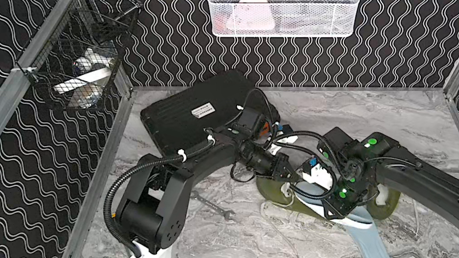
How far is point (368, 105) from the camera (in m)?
1.191
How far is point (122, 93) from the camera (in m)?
1.254
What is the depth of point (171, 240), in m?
0.540
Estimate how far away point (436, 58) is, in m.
1.170
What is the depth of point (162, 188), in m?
0.564
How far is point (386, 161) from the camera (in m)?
0.573
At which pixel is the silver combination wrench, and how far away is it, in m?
(229, 214), 0.931 m
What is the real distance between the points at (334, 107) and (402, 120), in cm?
23.4
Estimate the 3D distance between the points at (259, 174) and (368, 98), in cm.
57.2
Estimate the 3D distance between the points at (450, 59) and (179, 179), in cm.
105.2
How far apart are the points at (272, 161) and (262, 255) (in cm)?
25.1
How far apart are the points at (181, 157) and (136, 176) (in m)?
0.074
